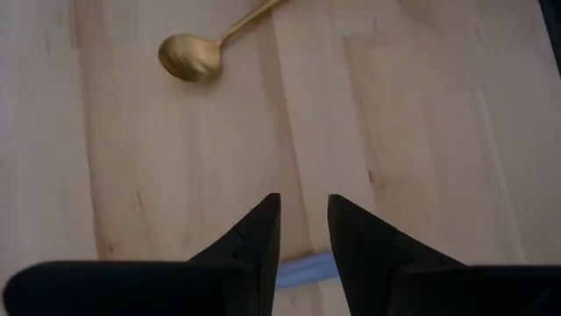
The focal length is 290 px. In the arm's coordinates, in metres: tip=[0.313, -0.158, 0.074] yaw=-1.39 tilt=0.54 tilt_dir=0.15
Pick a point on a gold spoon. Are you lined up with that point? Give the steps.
Gold spoon: at (189, 55)
Going straight down, the gripper lands at: (295, 213)
Offset right in the picture ≈ -0.069 m
Offset up in the picture ≈ 0.100 m
Picture right, in the arm's axes = (cos(yaw), sin(yaw)) = (cos(-1.39), sin(-1.39)) = (0.180, -0.984)
Picture up, in the arm's axes = (-sin(yaw), cos(yaw)) = (0.984, 0.180)
Move = offset right · picture right + offset up · picture up = -0.069 · (0.180, -0.984) + 0.100 · (0.984, 0.180) = (0.086, 0.086) m
Goal = tip + move = (0.313, -0.158) + (0.086, 0.086) = (0.399, -0.072) m
Distance to move = √(0.086² + 0.086²) = 0.122 m
Lined up (within 0.02 m)? 0.122 ≥ 0.02, so no
